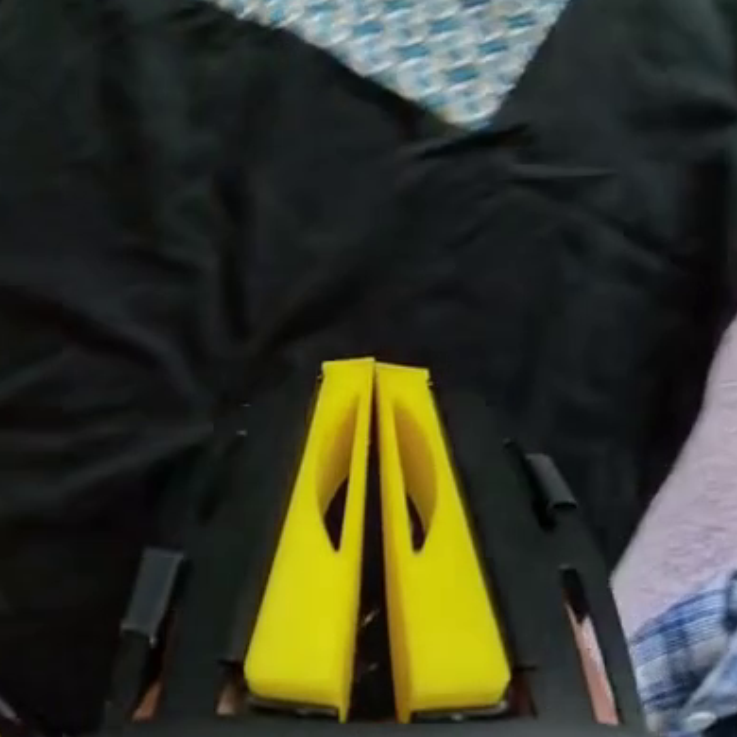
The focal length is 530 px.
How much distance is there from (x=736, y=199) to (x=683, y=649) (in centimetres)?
21.6

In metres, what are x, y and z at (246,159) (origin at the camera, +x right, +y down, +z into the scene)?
(-0.055, -0.094, 0.225)

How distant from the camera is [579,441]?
223mm

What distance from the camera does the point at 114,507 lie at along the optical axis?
220 mm

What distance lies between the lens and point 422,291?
0.23m

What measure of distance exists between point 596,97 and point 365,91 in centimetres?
11.2

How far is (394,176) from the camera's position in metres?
0.23

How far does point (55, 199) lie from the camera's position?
223 millimetres

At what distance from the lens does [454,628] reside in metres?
0.07

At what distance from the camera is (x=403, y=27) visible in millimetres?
226

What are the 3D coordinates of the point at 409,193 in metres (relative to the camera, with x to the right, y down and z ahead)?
(0.018, -0.077, 0.225)

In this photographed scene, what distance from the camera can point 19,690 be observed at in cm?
21.9

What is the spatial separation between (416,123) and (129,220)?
0.14 metres

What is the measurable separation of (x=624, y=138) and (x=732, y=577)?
0.22 m

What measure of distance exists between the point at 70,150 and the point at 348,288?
0.16 meters

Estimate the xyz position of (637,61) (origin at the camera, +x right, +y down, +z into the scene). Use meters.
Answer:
(0.136, -0.155, 0.221)

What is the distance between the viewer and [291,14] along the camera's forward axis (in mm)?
226

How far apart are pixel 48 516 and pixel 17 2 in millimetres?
294
